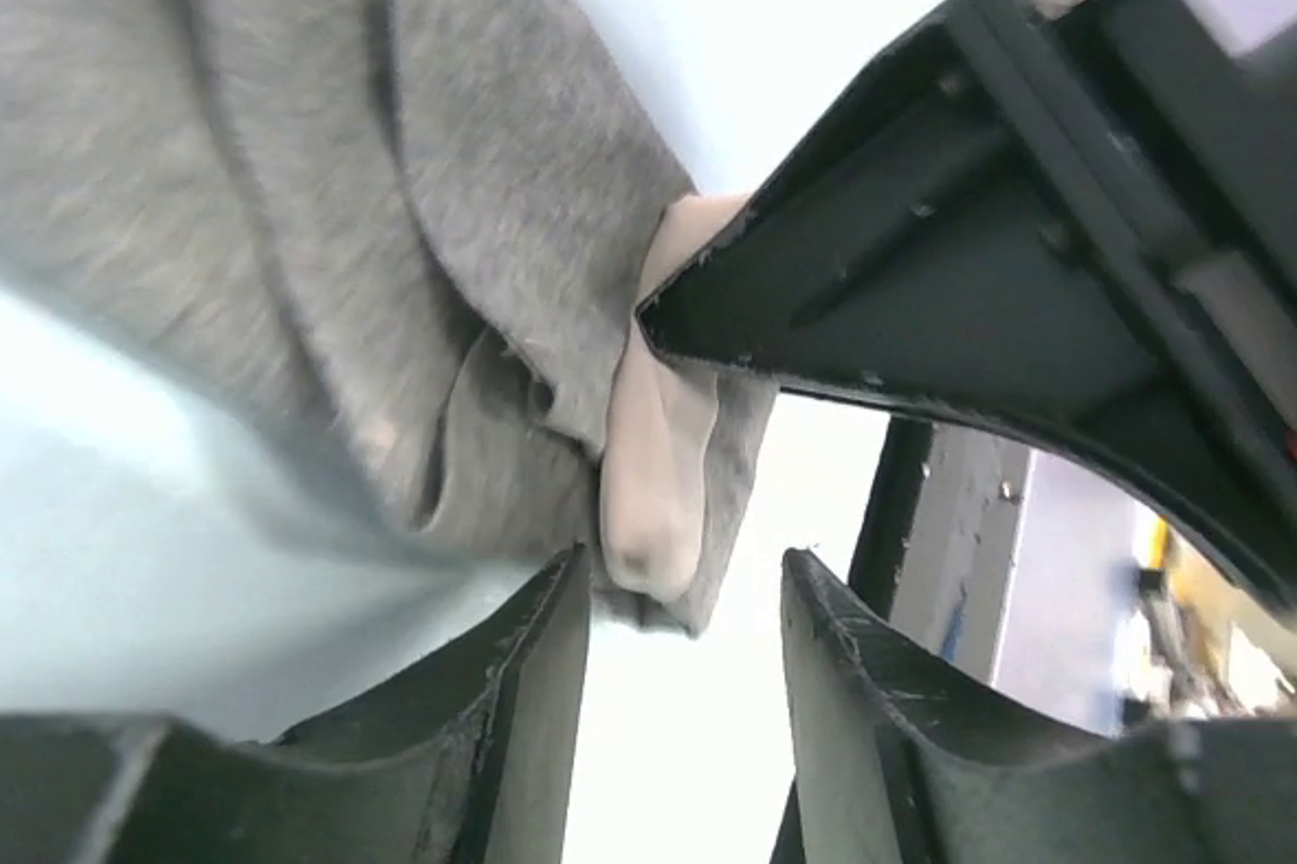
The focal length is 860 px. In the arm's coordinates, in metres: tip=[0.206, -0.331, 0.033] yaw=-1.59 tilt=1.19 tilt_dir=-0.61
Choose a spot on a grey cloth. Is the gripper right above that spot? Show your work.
Grey cloth: at (355, 174)
Spot straight below the gripper: (634, 566)
Offset right in the picture ≈ -0.054 m
Offset up in the picture ≈ 0.057 m
Picture right, in the arm's axes = (cos(yaw), sin(yaw)) = (cos(-1.59), sin(-1.59)) = (-0.019, -1.000)
Picture up, in the arm's axes = (-sin(yaw), cos(yaw)) = (1.000, -0.019)
Move = offset right · picture right + offset up · picture up = -0.054 · (-0.019, -1.000) + 0.057 · (1.000, -0.019) = (0.058, 0.053) m
Target = tip + move = (0.206, -0.331) + (0.058, 0.053) = (0.264, -0.278) m
Distance to move = √(0.058² + 0.053²) = 0.079 m
Lined up (within 0.02 m)? 0.079 ≥ 0.02, so no
